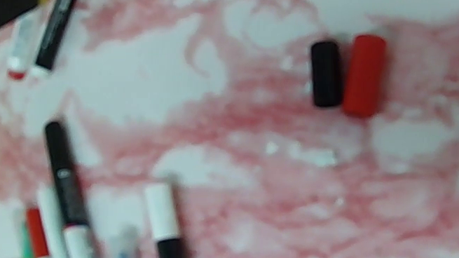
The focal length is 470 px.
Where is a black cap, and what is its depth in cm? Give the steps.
Position in the image: (325, 76)
Endpoints: (324, 40), (328, 107)
Apparent size = √((328 − 324)² + (107 − 40)²) = 67 px
True size ≈ 3.3 cm
Distance = focal length × true size / apparent size = 470 × 3.3 / 67 = 23.1 cm
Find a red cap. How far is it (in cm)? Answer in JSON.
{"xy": [364, 76], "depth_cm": 21.3}
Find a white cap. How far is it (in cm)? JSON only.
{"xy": [161, 212], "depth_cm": 24.4}
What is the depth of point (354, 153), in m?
0.218
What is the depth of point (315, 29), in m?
0.246
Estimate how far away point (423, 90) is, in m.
0.210
